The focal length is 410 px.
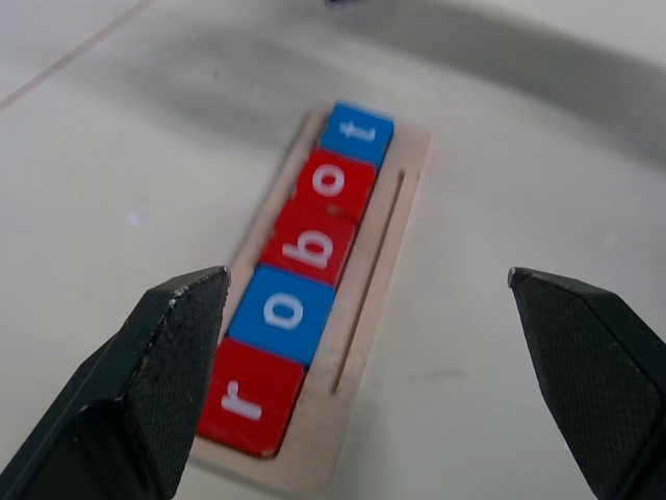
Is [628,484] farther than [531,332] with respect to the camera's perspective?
No

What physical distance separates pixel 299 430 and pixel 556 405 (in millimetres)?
80

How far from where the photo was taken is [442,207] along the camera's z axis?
0.187 meters

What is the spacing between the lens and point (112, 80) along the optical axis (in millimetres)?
209

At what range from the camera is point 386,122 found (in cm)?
20.0

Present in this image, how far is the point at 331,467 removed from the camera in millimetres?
128

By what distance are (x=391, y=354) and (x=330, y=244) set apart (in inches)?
1.93

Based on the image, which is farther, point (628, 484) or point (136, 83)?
point (136, 83)

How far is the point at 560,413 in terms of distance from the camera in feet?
0.264

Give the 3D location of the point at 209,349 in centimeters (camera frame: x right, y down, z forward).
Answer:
(-2.7, 2.2, 9.0)

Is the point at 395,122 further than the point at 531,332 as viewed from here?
Yes

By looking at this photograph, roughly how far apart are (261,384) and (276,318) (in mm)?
24

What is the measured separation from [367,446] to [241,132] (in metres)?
0.148

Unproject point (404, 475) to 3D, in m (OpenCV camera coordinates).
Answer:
(0.023, 0.071, 0.128)

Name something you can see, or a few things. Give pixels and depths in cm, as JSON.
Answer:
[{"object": "wooden tray", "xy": [370, 314], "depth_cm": 15.7}]

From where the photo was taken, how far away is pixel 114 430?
5.8 centimetres

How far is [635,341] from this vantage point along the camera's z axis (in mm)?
65

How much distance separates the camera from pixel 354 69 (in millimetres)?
229
